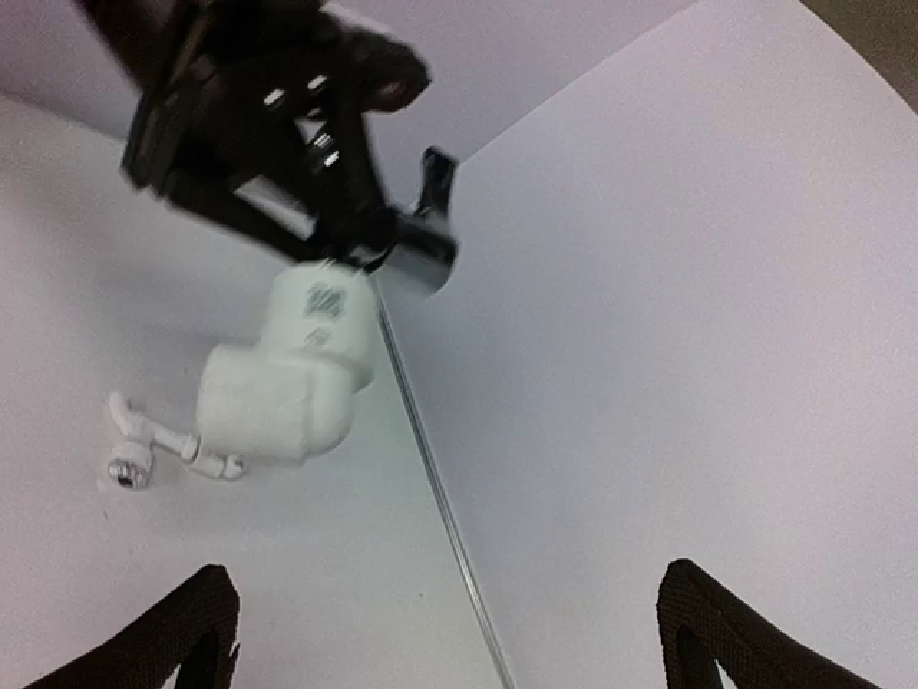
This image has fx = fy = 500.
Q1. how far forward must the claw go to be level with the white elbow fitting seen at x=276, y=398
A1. 4.5 centimetres

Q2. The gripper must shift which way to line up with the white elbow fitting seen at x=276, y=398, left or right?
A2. left

